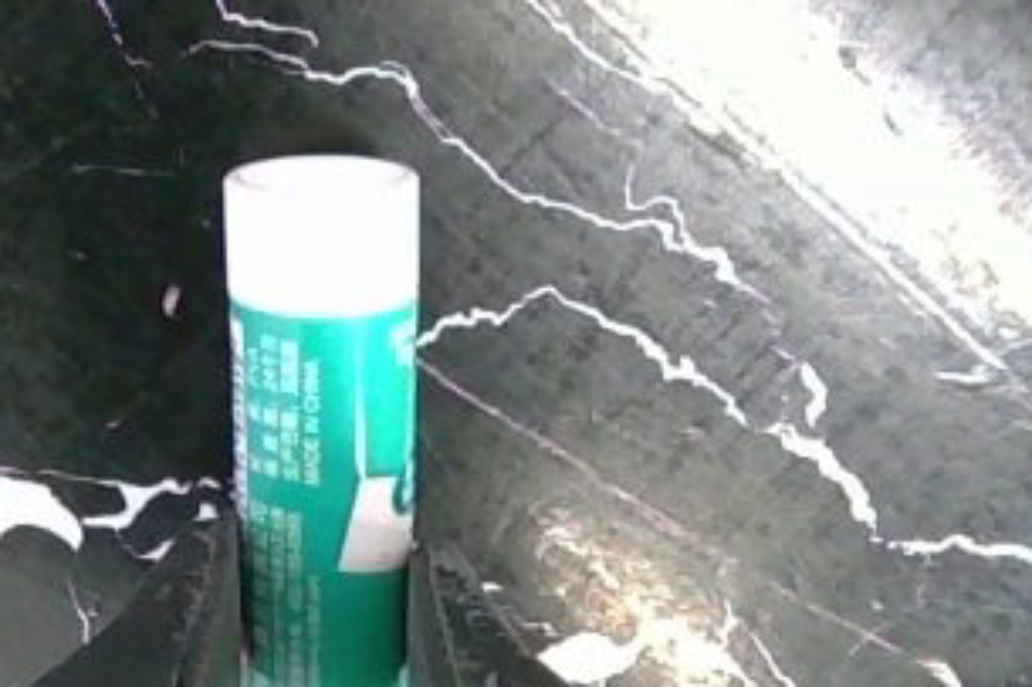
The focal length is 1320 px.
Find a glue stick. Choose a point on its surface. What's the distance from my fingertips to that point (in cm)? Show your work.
Where the fingertips would meet: pixel (336, 549), depth: about 14.9 cm
Glue stick: pixel (323, 228), depth: about 12.5 cm
Forward = object depth - fingertip depth = 12.5 - 14.9 = -2.4 cm
Right of the fingertips: about -0.1 cm
Down from the fingertips: about -3.3 cm
Total distance = sqrt(forward^2 + right^2 + down^2) = sqrt((-2.4)^2 + (-0.1)^2 + (-3.3)^2) = 4.1 cm
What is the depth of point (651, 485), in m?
0.161
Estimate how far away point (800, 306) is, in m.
0.153
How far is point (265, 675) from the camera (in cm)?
14.4
